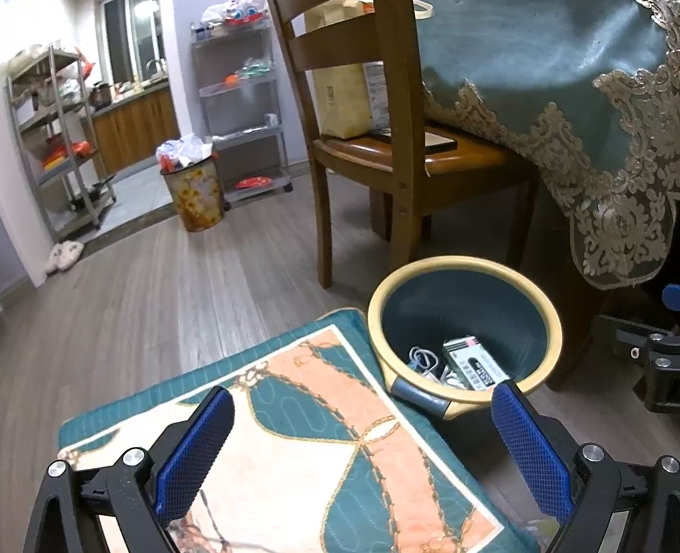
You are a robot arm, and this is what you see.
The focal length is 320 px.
Find the distance between the surface at (304, 516) and the cushion at (281, 455). Answer in inches. Just the number.

2.9

Find the distance between the surface at (599, 126) and the surface at (525, 130). Answer in inches. Just the number.

5.3

Find the distance between the surface at (618, 245) and the surface at (588, 437). Answer in inches. Just the number.

15.4

Find the distance between the surface at (348, 219) and the surface at (512, 469). Answer in inches. Just the number.

38.5

Which is closer: the cushion at (281, 455), the surface at (588, 437)?

cushion at (281, 455)

Tell me the distance from the viewpoint to the surface at (304, 516). Answer in inches. Just the number.

9.6

